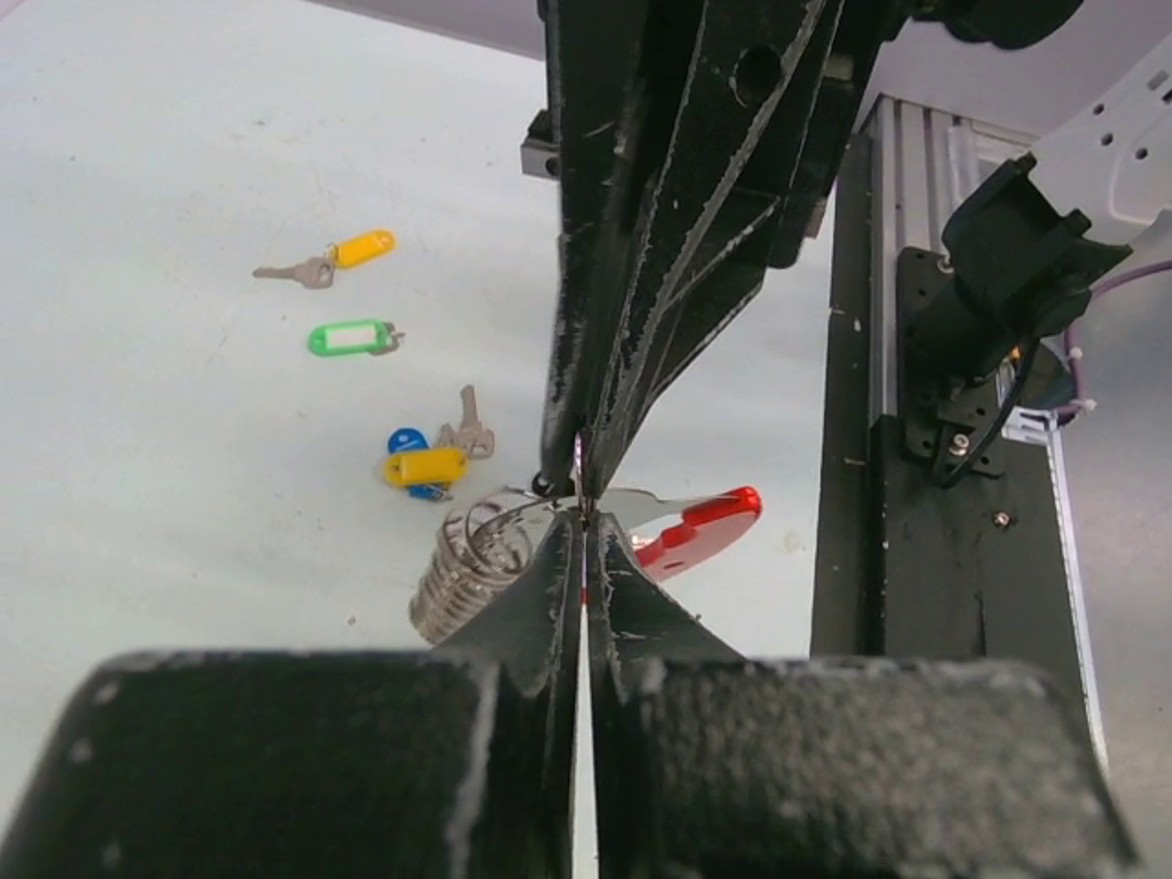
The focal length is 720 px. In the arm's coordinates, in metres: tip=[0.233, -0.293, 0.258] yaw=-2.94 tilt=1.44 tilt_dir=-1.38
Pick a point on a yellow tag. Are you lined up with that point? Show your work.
Yellow tag: pixel (356, 251)
Spot straight below the gripper: (532, 740)
Error right in the picture ≈ -0.137 m
Error up in the picture ≈ 0.313 m
Picture right, in the arm's axes = (cos(yaw), sin(yaw)) = (cos(-2.94), sin(-2.94)) = (-0.980, -0.200)
Picture up, in the arm's axes = (-sin(yaw), cos(yaw)) = (0.200, -0.980)
Move = error right × picture right + error up × picture up = -0.137 × (-0.980, -0.200) + 0.313 × (0.200, -0.980) = (0.197, -0.279) m
Target = tip + move = (0.233, -0.293) + (0.197, -0.279) = (0.430, -0.572) m
Length of the move = √(0.197² + (-0.279)²) = 0.342 m
Lined up (within 0.02 m)? 0.342 ≥ 0.02, so no
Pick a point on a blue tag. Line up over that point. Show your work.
Blue tag: pixel (405, 440)
Spot straight below the gripper: (532, 740)
Error right in the picture ≈ -0.083 m
Error up in the picture ≈ 0.166 m
Picture right, in the arm's axes = (cos(yaw), sin(yaw)) = (cos(-2.94), sin(-2.94)) = (-0.980, -0.200)
Picture up, in the arm's axes = (-sin(yaw), cos(yaw)) = (0.200, -0.980)
Move = error right × picture right + error up × picture up = -0.083 × (-0.980, -0.200) + 0.166 × (0.200, -0.980) = (0.115, -0.146) m
Target = tip + move = (0.233, -0.293) + (0.115, -0.146) = (0.348, -0.439) m
Length of the move = √(0.115² + (-0.146)²) = 0.186 m
Already lined up (within 0.02 m)? 0.186 ≥ 0.02, so no
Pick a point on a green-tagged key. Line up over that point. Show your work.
Green-tagged key: pixel (356, 337)
Spot straight below the gripper: (532, 740)
Error right in the picture ≈ -0.125 m
Error up in the picture ≈ 0.239 m
Picture right, in the arm's axes = (cos(yaw), sin(yaw)) = (cos(-2.94), sin(-2.94)) = (-0.980, -0.200)
Picture up, in the arm's axes = (-sin(yaw), cos(yaw)) = (0.200, -0.980)
Move = error right × picture right + error up × picture up = -0.125 × (-0.980, -0.200) + 0.239 × (0.200, -0.980) = (0.170, -0.209) m
Target = tip + move = (0.233, -0.293) + (0.170, -0.209) = (0.403, -0.502) m
Length of the move = √(0.170² + (-0.209)²) = 0.269 m
Already lined up (within 0.02 m)? 0.269 ≥ 0.02, so no
